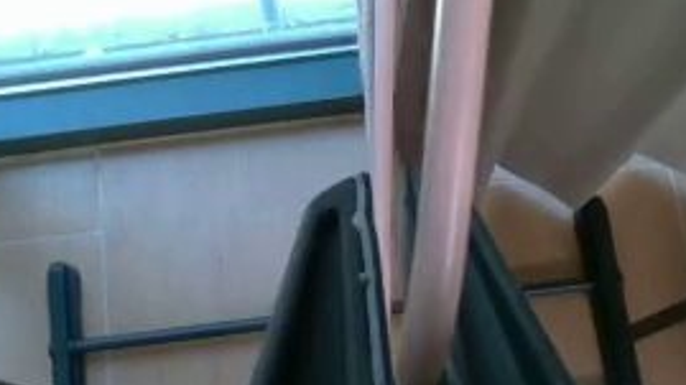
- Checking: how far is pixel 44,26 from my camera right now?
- 112 centimetres
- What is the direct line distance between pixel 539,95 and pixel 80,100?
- 66 centimetres
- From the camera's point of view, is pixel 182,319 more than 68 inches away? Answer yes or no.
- No
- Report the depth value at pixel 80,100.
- 122 centimetres
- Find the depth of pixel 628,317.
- 113 centimetres
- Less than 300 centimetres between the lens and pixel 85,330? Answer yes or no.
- Yes
